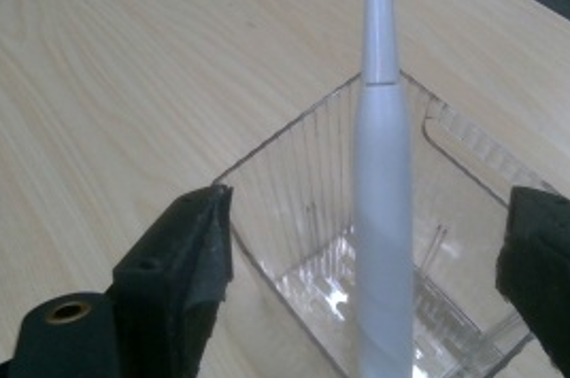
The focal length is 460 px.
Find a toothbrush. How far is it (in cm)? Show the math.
Location: (381, 194)
Edge pixels: (353, 177), (410, 176)
Size in the image = √((410 − 353)² + (177 − 176)²) = 57 px
Physical size ≈ 2.3 cm
Depth = focal length × physical size / size in the image = 460 × 2.3 / 57 = 18.6 cm
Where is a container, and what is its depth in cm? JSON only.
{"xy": [294, 198], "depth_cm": 21.6}
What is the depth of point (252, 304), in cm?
25.5
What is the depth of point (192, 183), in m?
0.297
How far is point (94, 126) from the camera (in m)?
0.324
